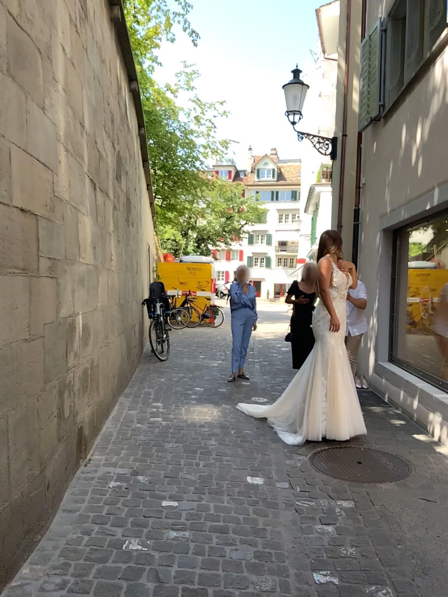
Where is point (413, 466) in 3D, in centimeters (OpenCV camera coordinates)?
(135, 122, 359)

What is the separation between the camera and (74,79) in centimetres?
337

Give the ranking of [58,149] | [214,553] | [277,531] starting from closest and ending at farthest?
1. [214,553]
2. [277,531]
3. [58,149]

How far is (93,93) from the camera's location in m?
4.10

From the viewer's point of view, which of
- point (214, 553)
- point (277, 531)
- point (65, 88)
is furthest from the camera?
point (65, 88)

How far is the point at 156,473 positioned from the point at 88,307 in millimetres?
1299

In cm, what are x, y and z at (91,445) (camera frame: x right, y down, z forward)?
(-98, 109, 367)

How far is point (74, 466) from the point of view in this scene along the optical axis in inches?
127

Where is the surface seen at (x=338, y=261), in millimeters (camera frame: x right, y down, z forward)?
(953, -299, 4215)

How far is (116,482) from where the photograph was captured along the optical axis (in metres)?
3.11

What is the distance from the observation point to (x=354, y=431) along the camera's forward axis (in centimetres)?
412

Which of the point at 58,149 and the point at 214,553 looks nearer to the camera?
the point at 214,553

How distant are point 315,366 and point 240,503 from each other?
1.73m

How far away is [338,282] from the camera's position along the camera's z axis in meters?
4.18

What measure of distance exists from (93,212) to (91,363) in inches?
46.9

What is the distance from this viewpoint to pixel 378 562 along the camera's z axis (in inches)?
93.7

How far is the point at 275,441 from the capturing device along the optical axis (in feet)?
13.7

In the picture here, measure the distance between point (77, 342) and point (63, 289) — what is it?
1.71 feet

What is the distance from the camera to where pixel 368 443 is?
4125 millimetres

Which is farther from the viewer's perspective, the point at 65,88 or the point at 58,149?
the point at 65,88

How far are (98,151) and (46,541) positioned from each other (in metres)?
3.05

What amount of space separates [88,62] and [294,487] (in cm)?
349

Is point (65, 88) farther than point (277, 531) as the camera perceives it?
Yes
